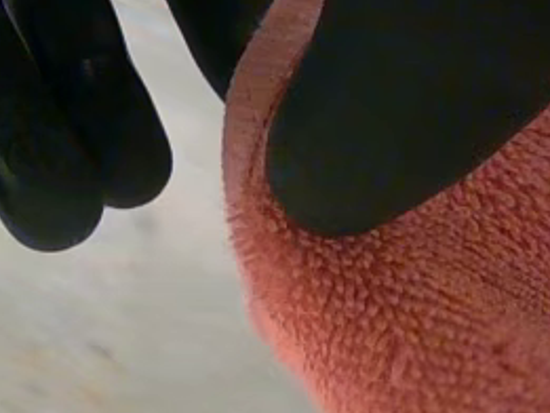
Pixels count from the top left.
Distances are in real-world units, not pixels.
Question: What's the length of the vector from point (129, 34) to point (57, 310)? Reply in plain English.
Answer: The direct distance between point (129, 34) and point (57, 310) works out to 0.247 m.

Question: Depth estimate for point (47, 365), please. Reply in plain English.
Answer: By my estimate, point (47, 365) is 0.617 m from the camera.

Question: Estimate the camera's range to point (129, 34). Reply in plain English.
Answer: Point (129, 34) is at a depth of 0.710 m.

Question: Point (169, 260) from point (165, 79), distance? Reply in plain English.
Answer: The real-world distance between point (169, 260) and point (165, 79) is approximately 0.158 m.

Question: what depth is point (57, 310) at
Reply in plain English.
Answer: Seen from the camera, point (57, 310) lies at a depth of 0.631 m.

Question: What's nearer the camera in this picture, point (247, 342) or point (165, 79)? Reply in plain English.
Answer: Weighing point (247, 342) against point (165, 79) for camera distance, the nearer is point (247, 342).

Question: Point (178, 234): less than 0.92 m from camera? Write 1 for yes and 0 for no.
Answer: 1

